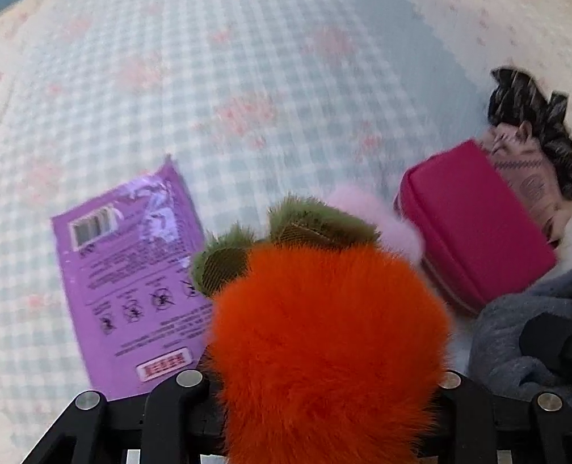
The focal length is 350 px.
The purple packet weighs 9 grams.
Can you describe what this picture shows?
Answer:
A black gripper is at a fluffy orange plush with green leafy parts, above a pale checked cloth with a purple packet, a dark pink box-like item and some bunched fabric items.
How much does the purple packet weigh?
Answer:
9 grams
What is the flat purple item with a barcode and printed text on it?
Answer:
A sachet or packet
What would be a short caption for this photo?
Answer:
Gripper with a fluffy plush
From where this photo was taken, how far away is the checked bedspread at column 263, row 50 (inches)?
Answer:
9.4 inches
